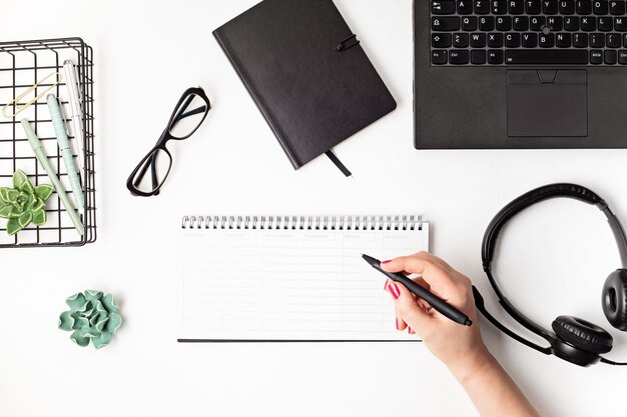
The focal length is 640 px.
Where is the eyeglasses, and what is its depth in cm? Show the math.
Pixel: (159, 152)
Endpoints: (135, 194), (203, 90)
Size in the image = sqrt((203 - 135)^2 + (194 - 90)^2) = 124 px
True size ≈ 13.5 cm
Depth = focal length * true size / size in the image = 640 * 13.5 / 124 = 69.7 cm
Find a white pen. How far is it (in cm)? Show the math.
Pixel: (75, 109)
Endpoints: (68, 59), (79, 175)
Size in the image = sqrt((79 - 68)^2 + (175 - 59)^2) = 117 px
True size ≈ 12.4 cm
Depth = focal length * true size / size in the image = 640 * 12.4 / 117 = 67.8 cm
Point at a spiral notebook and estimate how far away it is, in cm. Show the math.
Pixel: (290, 278)
Endpoints: (182, 286), (427, 248)
Size in the image = sqrt((427 - 182)^2 + (286 - 248)^2) = 248 px
True size ≈ 26.6 cm
Depth = focal length * true size / size in the image = 640 * 26.6 / 248 = 68.6 cm
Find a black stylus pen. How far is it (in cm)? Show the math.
Pixel: (422, 293)
Endpoints: (362, 255), (470, 324)
Size in the image = sqrt((470 - 362)^2 + (324 - 255)^2) = 128 px
True size ≈ 12.0 cm
Depth = focal length * true size / size in the image = 640 * 12.0 / 128 = 60.0 cm
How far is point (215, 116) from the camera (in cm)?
69.5
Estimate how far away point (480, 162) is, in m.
0.684
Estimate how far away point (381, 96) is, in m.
0.681
